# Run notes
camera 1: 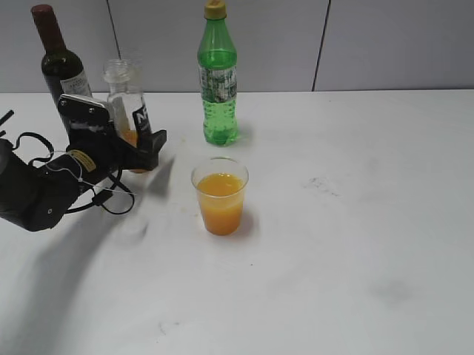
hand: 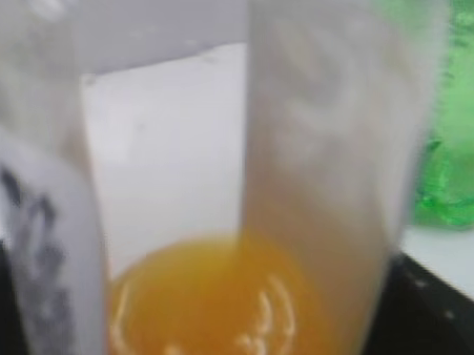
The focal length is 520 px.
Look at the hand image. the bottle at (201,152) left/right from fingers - Right: 0.7 cm
